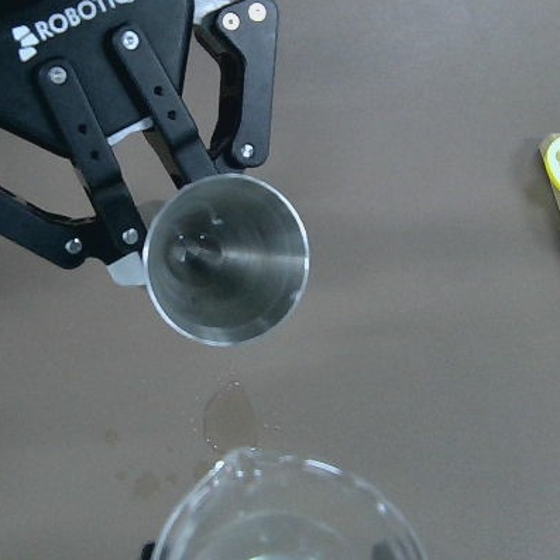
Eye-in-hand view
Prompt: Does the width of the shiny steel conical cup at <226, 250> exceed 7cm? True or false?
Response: false

